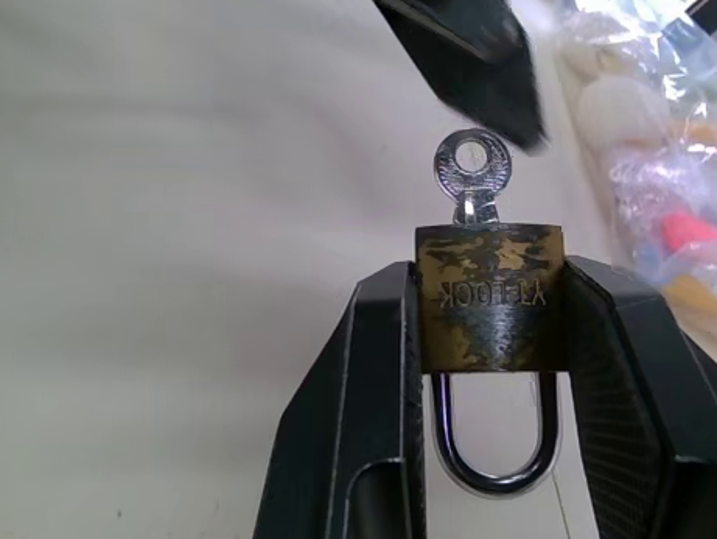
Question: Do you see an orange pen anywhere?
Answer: no

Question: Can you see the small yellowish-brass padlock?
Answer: yes

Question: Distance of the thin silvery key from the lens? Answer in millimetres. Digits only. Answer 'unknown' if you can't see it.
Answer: 105

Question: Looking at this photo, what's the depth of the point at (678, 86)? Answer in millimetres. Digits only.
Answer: 476

